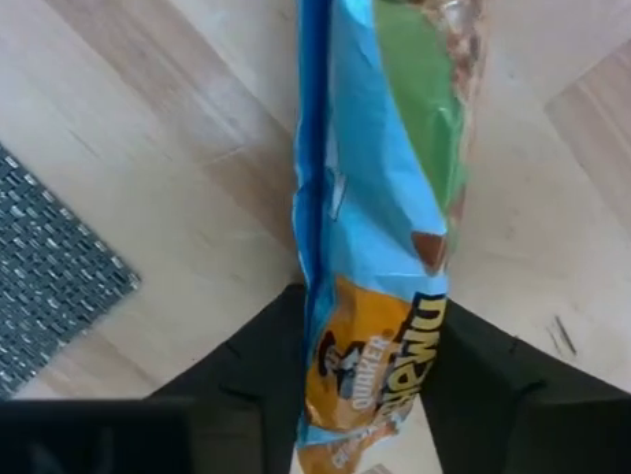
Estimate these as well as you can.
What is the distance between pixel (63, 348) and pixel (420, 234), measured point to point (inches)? Roughly 3.9 in.
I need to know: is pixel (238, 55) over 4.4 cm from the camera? Yep.
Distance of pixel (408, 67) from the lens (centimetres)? Roughly 6.6 cm.
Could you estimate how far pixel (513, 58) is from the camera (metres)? Roughly 0.088 m.
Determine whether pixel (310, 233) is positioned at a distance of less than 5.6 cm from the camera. Nope.
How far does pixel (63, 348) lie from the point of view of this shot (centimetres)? Roughly 11.9 cm.
